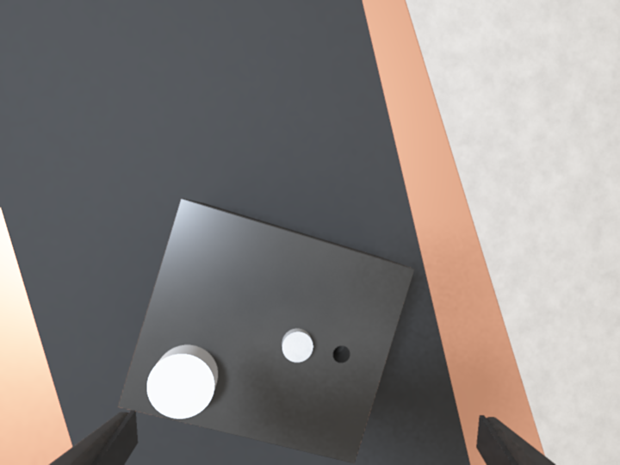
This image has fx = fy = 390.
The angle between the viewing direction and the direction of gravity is 6°.
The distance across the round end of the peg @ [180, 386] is 34 mm.
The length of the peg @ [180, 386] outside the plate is 15 mm.
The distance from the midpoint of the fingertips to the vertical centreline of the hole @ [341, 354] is 31 mm.
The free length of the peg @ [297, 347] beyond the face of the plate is 7 mm.
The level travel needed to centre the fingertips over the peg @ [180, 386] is 61 mm.
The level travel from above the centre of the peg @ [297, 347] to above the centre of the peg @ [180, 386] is 63 mm.
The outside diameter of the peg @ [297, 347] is 17 mm.
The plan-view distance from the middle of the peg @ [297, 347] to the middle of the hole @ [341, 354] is 27 mm.
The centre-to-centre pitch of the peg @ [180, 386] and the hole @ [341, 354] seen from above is 88 mm.
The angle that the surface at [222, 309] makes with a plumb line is 90°.
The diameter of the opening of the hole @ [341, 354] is 10 mm.
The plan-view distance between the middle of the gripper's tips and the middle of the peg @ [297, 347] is 5 mm.
